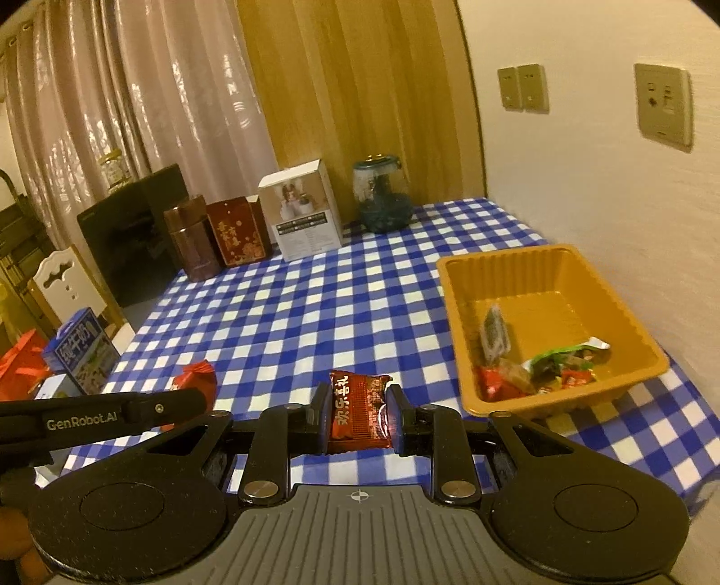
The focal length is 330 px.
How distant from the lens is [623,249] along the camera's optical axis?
0.353 meters

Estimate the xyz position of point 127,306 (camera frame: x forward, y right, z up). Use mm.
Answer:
(995, -821, 17)

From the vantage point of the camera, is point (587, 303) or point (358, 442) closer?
point (358, 442)

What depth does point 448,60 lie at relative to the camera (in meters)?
0.612

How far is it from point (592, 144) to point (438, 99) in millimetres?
440

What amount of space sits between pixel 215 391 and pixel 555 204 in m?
0.592

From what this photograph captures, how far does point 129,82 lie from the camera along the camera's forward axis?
3.642 ft

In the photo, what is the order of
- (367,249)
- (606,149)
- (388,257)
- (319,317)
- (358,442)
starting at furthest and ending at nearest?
(367,249) > (388,257) > (319,317) > (606,149) > (358,442)

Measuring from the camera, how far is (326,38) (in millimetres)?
569

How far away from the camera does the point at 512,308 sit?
1.432ft

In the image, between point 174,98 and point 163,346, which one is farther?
point 174,98

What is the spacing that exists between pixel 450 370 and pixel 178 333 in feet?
1.614

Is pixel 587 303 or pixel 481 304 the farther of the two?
pixel 481 304

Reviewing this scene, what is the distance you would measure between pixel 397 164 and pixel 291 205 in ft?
0.780

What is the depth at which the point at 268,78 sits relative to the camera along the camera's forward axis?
2.011 feet

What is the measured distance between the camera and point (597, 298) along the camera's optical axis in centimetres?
34.0

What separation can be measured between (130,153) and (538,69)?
178.4 centimetres

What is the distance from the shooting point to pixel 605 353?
304 millimetres

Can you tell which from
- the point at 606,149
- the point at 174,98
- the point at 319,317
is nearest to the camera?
the point at 606,149

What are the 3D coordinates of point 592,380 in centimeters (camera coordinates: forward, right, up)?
(26.9, 23.1, -6.9)

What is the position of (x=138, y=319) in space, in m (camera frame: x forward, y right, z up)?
(1.015, -0.782, -0.029)

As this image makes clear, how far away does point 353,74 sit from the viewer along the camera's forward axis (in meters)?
0.625

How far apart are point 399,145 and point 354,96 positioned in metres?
0.160
